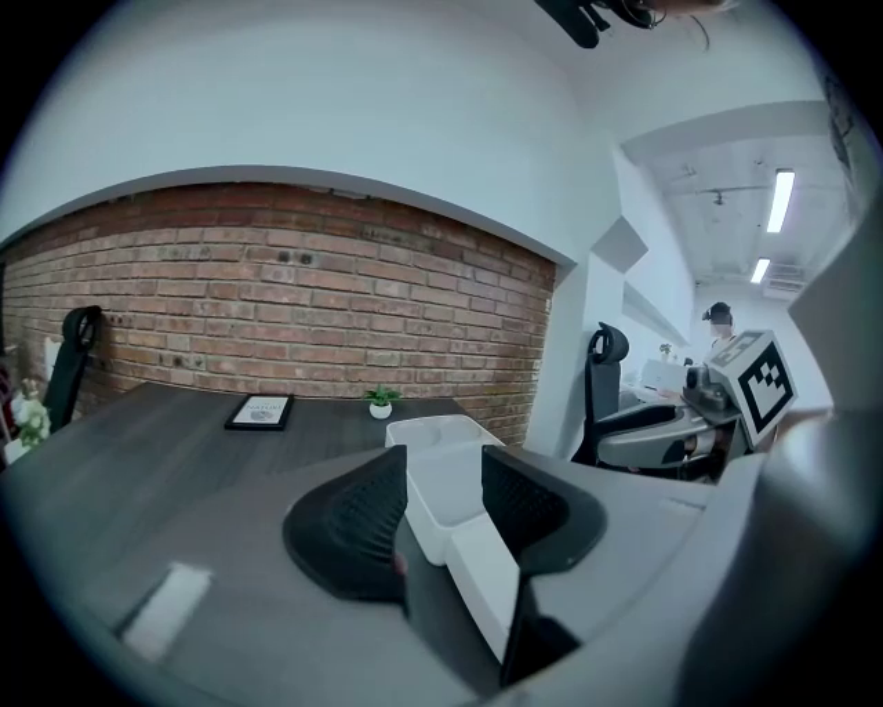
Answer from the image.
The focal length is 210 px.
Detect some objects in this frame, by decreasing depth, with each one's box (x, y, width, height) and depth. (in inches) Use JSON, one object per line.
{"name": "black office chair", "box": [571, 322, 106, 146], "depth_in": 26.8}
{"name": "small potted plant", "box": [364, 385, 36, 35], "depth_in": 22.0}
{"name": "white plastic container", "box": [386, 416, 116, 150], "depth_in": 13.2}

